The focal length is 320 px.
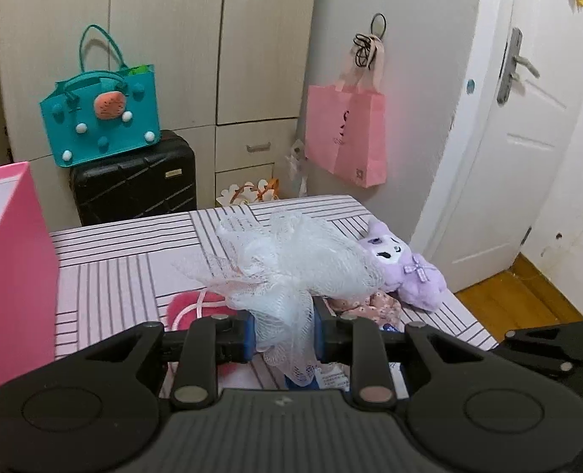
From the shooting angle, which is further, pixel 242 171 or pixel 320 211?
pixel 242 171

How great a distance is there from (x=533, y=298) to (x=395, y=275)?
5.019 ft

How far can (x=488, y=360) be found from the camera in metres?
0.063

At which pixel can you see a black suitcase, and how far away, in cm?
(134, 184), 71.7 cm

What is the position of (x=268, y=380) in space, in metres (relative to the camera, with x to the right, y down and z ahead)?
(-0.015, 0.097, 0.197)

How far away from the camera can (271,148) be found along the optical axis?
1172 millimetres

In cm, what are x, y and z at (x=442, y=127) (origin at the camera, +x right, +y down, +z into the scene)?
(35.1, -25.0, 64.2)

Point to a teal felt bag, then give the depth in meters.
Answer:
(102, 117), 0.583 meters

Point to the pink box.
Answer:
(7, 289)

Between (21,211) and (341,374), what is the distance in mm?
251

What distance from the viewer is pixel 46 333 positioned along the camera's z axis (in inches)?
6.62

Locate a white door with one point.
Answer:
(531,117)

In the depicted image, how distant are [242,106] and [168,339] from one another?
1034mm

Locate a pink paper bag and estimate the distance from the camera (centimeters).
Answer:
[347,134], 84.1 centimeters

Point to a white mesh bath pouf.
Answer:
[286,256]

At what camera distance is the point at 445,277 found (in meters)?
1.066

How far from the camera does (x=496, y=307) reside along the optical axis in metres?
1.167

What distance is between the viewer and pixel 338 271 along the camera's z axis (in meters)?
0.136

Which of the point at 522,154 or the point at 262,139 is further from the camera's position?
the point at 262,139

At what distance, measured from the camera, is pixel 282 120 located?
112.1 centimetres

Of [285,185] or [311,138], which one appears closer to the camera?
[311,138]

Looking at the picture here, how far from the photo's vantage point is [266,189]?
117.5cm

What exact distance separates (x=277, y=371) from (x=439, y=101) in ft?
2.245
